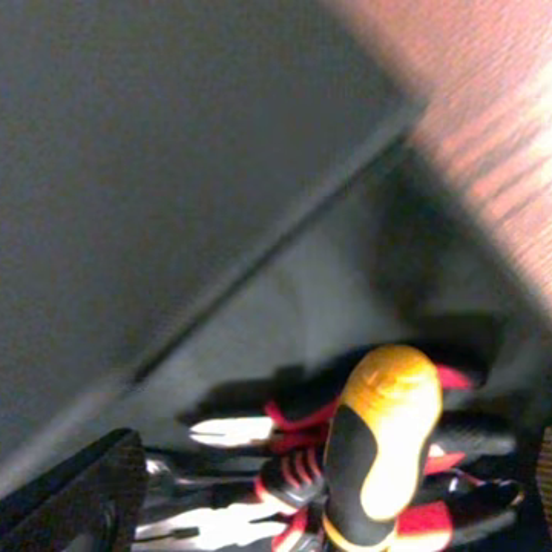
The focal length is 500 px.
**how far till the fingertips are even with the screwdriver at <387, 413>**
roughly 0.029 m

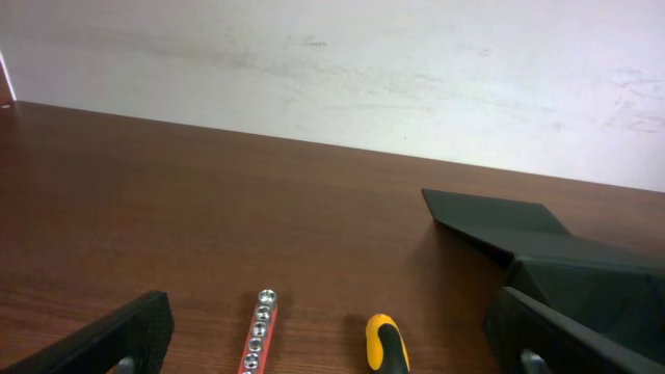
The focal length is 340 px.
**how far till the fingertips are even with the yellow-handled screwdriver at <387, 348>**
roughly 0.096 m

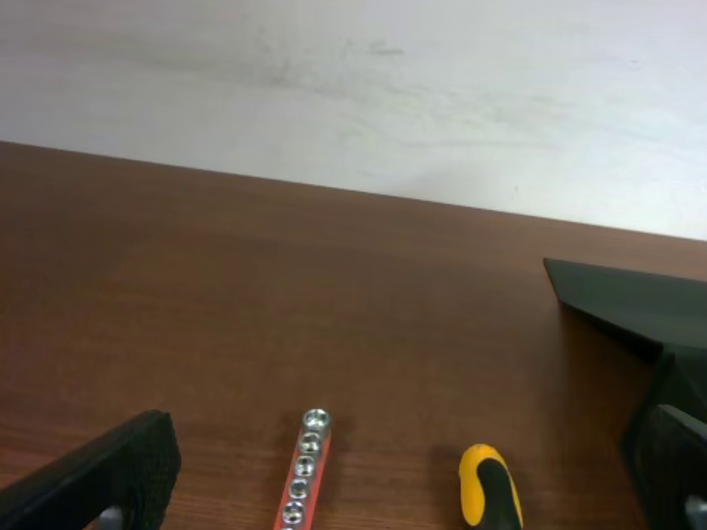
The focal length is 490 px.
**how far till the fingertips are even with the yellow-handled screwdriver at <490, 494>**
roughly 0.096 m

